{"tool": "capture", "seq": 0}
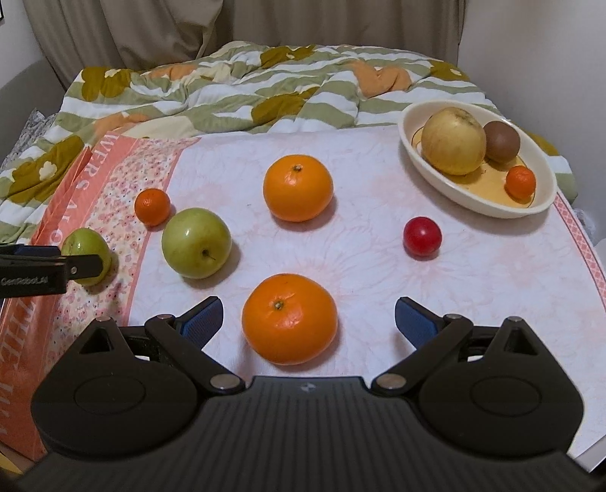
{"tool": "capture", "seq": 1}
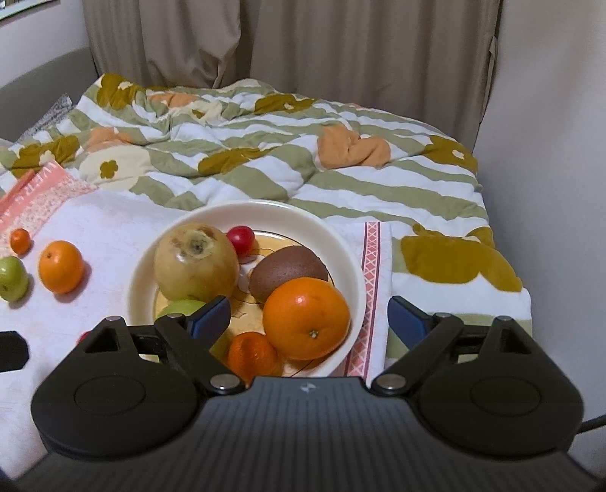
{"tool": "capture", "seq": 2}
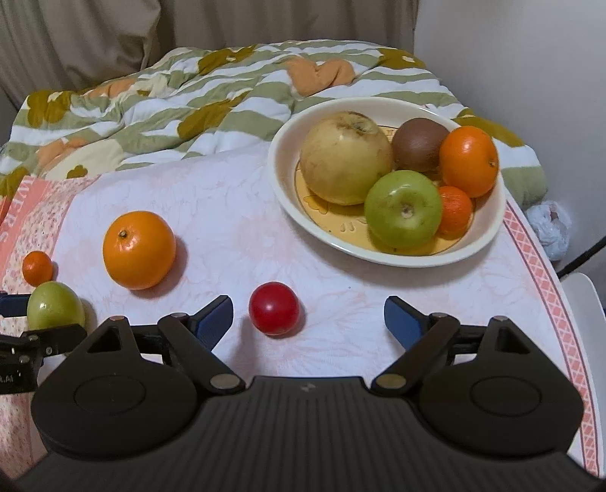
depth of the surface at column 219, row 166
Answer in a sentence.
Looking through the camera, the surface at column 219, row 166 is about 0.26 metres away.
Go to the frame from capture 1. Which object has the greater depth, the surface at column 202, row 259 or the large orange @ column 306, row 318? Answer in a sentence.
Of the surface at column 202, row 259 and the large orange @ column 306, row 318, the more distant from the viewpoint is the surface at column 202, row 259.
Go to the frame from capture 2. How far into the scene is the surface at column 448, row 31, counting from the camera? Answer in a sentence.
The surface at column 448, row 31 is at a depth of 0.76 metres.
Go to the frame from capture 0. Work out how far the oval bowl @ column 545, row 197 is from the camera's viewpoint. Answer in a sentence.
The oval bowl @ column 545, row 197 sits 0.21 metres from the camera.
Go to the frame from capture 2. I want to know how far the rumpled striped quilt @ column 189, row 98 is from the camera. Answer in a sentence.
The estimated depth of the rumpled striped quilt @ column 189, row 98 from the camera is 0.72 metres.
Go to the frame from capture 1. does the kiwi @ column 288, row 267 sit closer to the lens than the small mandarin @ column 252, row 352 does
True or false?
False
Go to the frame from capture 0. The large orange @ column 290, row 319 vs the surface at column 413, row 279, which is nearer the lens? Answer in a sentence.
Weighing the large orange @ column 290, row 319 against the surface at column 413, row 279 for camera distance, the nearer is the large orange @ column 290, row 319.
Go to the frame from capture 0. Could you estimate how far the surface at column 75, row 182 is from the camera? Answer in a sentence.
The distance between the lens and the surface at column 75, row 182 is 0.30 metres.
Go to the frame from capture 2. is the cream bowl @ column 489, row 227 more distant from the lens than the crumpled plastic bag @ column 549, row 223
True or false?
False
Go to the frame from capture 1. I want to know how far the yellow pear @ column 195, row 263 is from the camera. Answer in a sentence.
The yellow pear @ column 195, row 263 appears at a camera distance of 0.19 metres.
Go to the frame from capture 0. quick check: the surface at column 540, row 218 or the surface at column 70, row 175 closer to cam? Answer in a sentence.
In the comparison between the surface at column 540, row 218 and the surface at column 70, row 175, the closer to the camera is the surface at column 540, row 218.
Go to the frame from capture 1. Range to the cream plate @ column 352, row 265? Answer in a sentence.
The cream plate @ column 352, row 265 has a depth from the camera of 0.23 metres.
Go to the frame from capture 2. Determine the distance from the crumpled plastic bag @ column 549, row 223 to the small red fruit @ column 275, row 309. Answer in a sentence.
The 3D distance between the crumpled plastic bag @ column 549, row 223 and the small red fruit @ column 275, row 309 comes to 0.73 metres.
